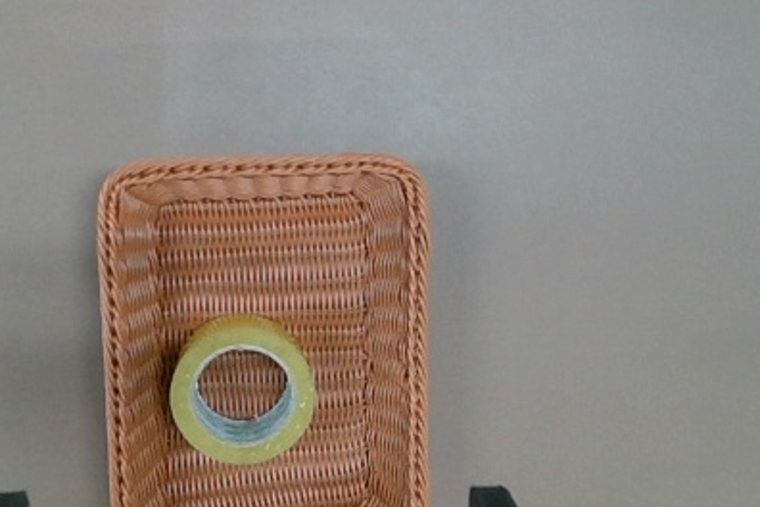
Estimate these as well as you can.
The real-world width of the tape is close to 11.0 cm.
The range from the camera to the basket is 61.2 cm.
